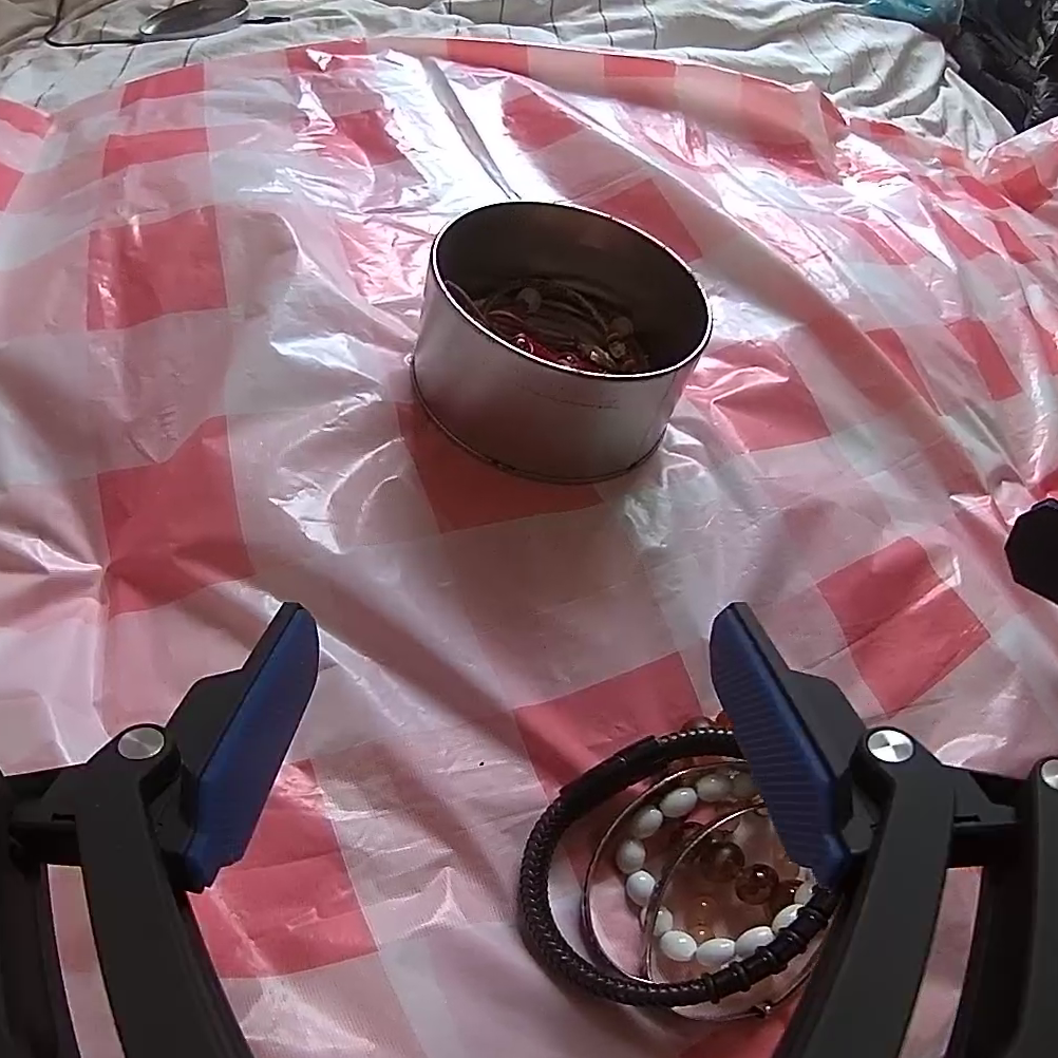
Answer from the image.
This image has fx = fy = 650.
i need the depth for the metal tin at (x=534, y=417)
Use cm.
19.6 cm
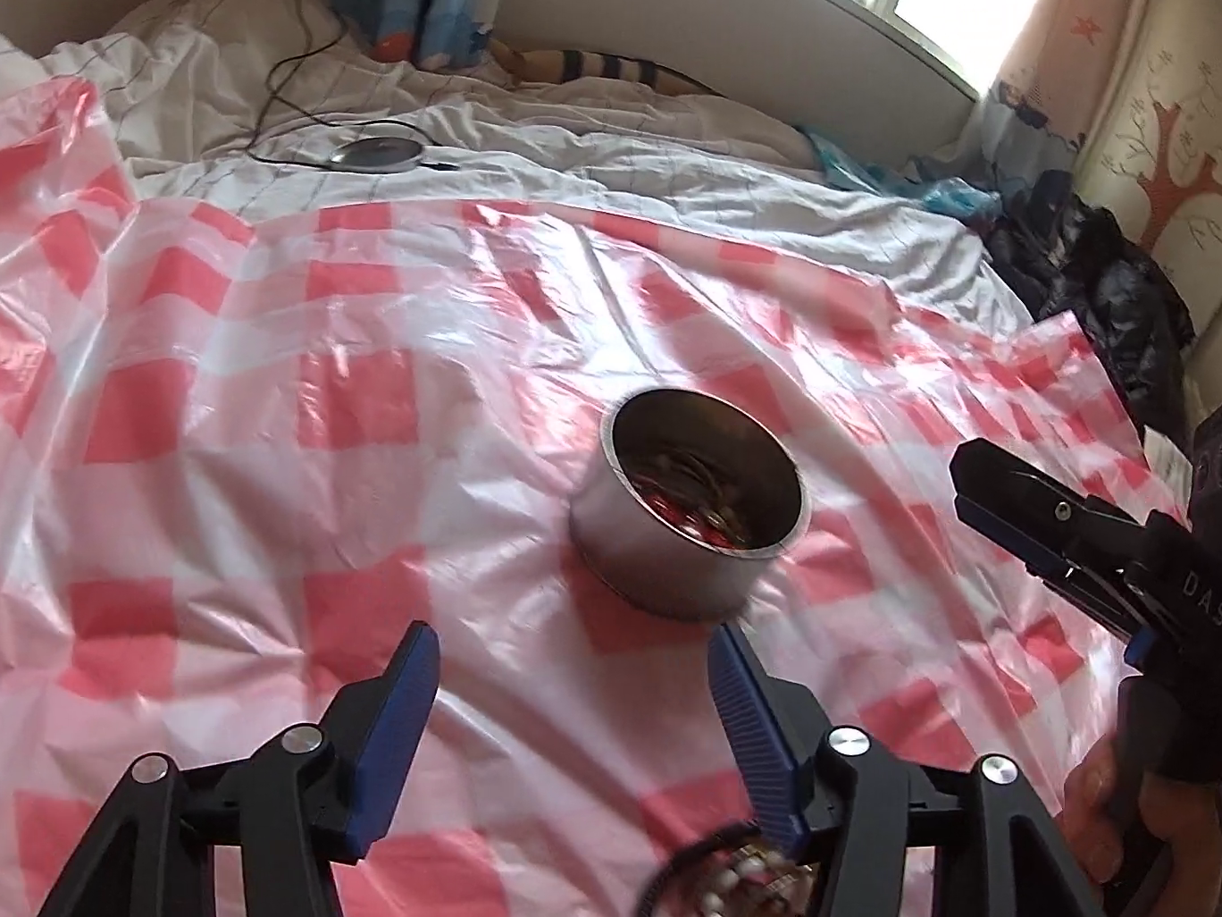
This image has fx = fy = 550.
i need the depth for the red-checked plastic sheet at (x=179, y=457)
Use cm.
19.2 cm
